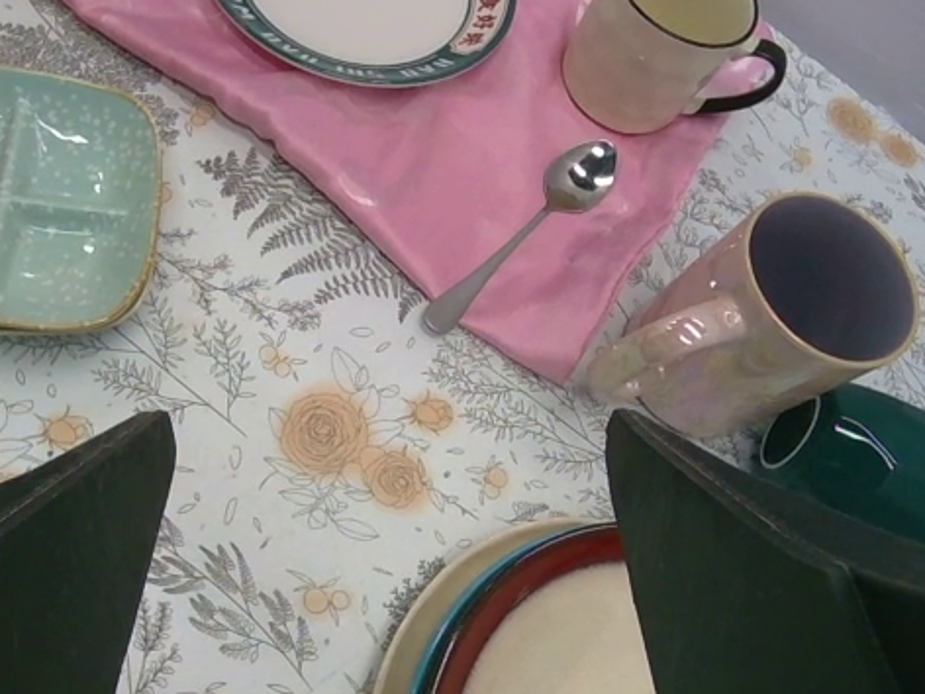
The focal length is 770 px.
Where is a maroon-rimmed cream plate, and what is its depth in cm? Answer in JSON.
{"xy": [543, 693], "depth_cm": 30.7}
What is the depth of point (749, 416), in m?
0.38
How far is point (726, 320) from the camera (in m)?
0.32
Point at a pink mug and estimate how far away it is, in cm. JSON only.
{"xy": [800, 302], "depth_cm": 34.2}
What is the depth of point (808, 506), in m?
0.10
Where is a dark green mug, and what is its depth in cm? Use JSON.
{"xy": [878, 459], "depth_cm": 35.4}
